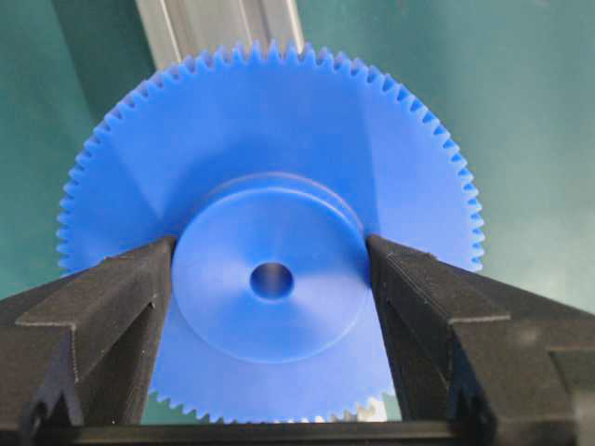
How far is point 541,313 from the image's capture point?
96mm

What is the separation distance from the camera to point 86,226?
0.548ft

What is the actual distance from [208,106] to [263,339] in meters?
0.066

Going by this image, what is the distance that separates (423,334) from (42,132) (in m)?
0.232

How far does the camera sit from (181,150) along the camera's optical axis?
0.519ft

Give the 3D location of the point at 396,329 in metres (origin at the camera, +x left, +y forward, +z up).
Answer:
(-0.025, 0.138, -0.026)

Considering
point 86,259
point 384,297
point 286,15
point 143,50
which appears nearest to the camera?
point 384,297

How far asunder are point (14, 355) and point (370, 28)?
0.212 m

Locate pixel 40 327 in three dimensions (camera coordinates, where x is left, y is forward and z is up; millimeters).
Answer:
(41, 98, -18)

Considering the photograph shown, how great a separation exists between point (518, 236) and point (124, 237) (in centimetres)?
20.2

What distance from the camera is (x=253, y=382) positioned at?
179mm

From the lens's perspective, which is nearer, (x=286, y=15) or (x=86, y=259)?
(x=86, y=259)

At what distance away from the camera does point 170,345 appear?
0.570ft

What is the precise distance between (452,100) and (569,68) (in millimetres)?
52

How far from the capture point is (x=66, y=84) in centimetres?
27.3

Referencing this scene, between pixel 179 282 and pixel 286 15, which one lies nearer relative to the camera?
pixel 179 282

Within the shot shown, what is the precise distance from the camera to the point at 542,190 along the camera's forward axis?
0.281 m

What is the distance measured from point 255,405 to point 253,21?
0.149 metres

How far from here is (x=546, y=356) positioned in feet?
0.288

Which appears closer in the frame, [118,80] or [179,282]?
[179,282]

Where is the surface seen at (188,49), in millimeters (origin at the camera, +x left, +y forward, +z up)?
(41, 245, 70)

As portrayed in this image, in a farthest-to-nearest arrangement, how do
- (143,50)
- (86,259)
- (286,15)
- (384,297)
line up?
1. (143,50)
2. (286,15)
3. (86,259)
4. (384,297)

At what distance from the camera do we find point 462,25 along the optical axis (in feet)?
0.837
